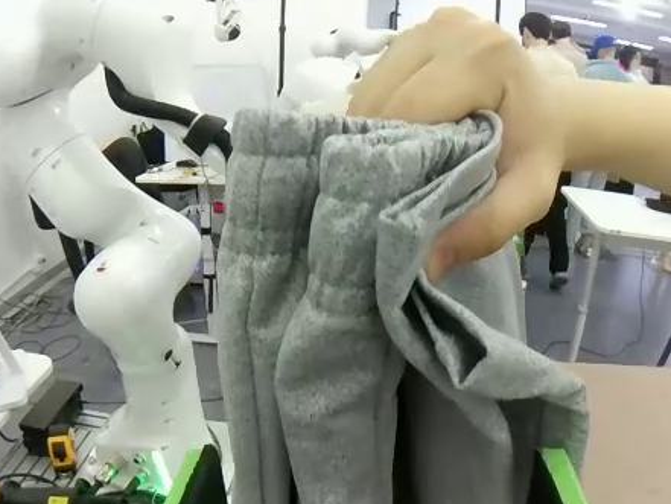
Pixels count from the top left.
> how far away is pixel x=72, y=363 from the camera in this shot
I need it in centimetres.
~250.0 cm
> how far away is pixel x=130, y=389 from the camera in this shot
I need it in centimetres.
~69.3 cm
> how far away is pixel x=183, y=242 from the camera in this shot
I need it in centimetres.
~71.7 cm
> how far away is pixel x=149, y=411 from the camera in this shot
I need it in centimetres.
~70.4 cm
